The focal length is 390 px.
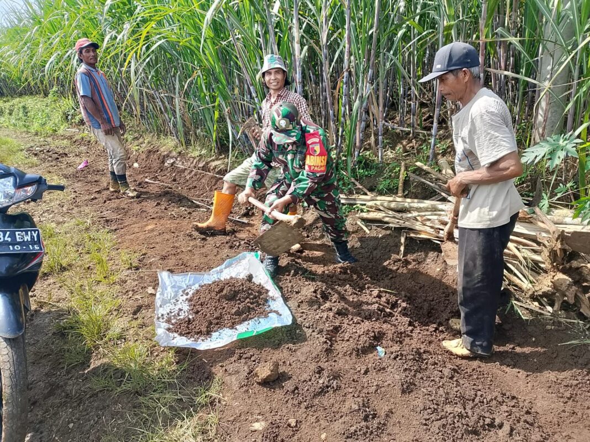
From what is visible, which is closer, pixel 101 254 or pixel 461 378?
pixel 461 378

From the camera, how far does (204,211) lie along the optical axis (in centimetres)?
368

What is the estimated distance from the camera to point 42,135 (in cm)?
703

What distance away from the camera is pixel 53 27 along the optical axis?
19.9 ft

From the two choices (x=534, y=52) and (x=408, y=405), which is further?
(x=534, y=52)

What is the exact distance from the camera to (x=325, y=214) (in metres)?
2.53

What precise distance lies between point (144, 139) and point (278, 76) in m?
3.75

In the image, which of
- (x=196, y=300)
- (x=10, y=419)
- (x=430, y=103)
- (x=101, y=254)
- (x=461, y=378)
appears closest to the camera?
(x=10, y=419)

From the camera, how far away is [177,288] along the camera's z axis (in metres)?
2.35

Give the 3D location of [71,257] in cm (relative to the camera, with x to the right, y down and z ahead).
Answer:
(-159, 26, 281)

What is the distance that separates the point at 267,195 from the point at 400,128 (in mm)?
1334

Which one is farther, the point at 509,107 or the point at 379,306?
the point at 509,107

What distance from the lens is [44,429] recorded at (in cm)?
165

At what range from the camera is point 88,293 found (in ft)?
7.88

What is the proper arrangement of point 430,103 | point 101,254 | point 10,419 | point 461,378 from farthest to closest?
1. point 430,103
2. point 101,254
3. point 461,378
4. point 10,419

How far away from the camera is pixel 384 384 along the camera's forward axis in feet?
5.67

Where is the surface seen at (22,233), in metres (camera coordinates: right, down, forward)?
(-1.08, 0.05, 1.57)

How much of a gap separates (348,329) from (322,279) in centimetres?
51

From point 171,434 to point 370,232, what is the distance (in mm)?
1901

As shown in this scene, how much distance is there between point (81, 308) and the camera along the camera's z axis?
2270mm

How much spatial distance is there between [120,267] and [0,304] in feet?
3.69

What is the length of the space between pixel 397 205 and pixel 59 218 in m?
2.95

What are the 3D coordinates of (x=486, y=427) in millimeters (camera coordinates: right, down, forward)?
(765, 825, 1571)
